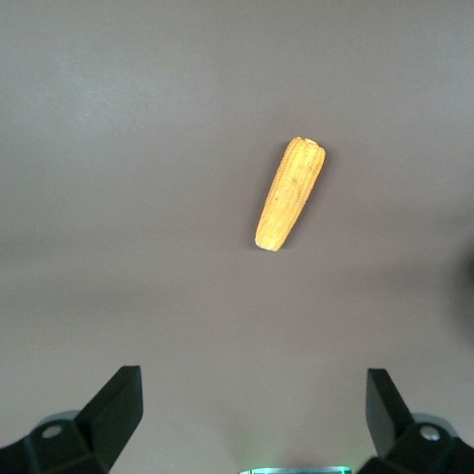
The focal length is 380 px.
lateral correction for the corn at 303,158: right
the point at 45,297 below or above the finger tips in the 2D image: above
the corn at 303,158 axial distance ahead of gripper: 0.33m
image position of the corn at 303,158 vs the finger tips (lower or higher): higher
